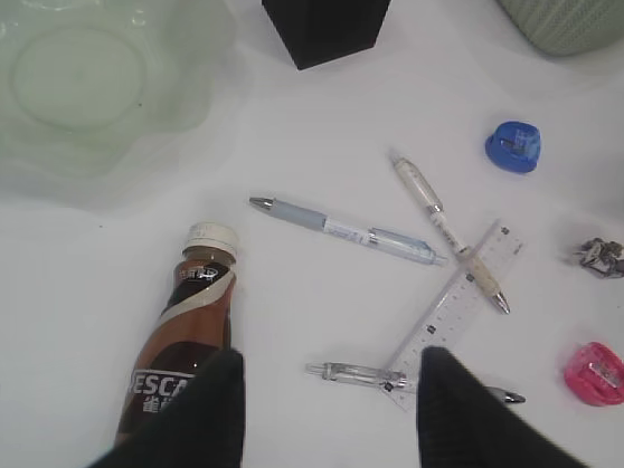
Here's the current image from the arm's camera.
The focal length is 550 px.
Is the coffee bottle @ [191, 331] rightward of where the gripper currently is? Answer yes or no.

No.

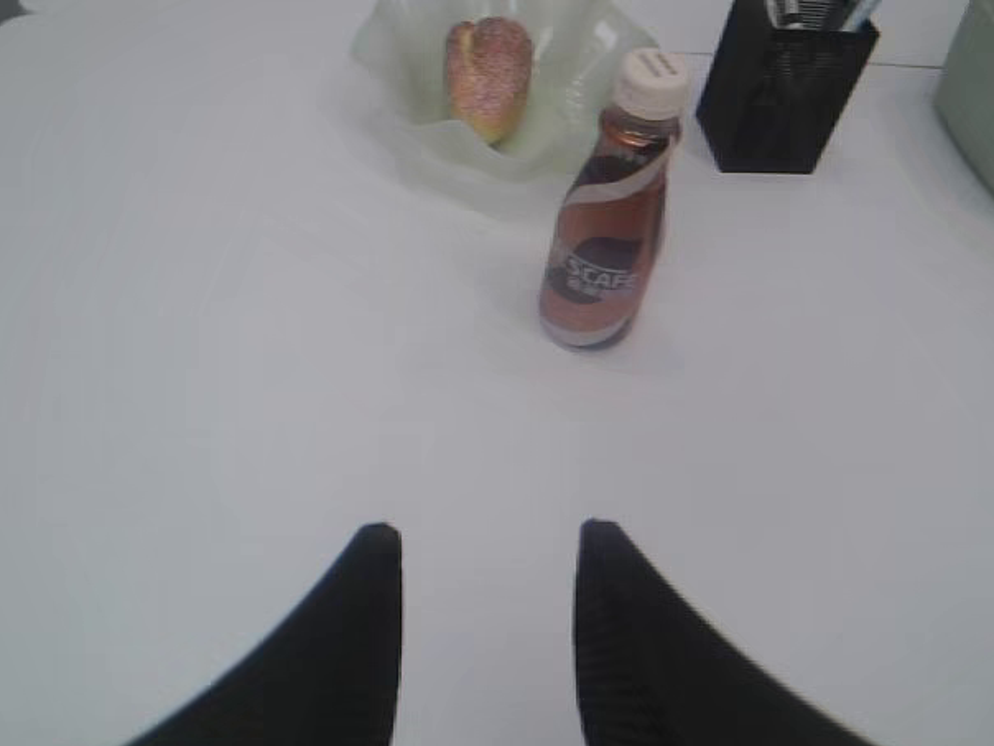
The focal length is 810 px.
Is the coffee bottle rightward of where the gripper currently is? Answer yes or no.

Yes.

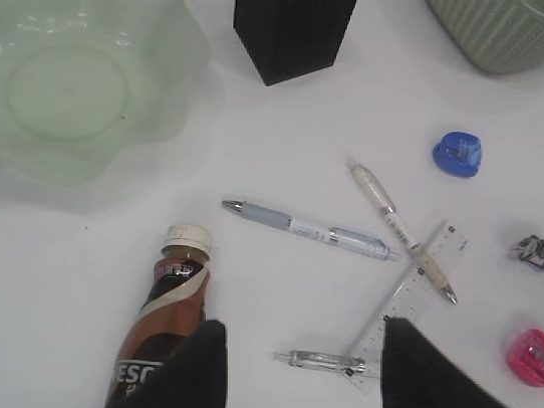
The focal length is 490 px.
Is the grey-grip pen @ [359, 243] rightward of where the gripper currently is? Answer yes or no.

Yes.

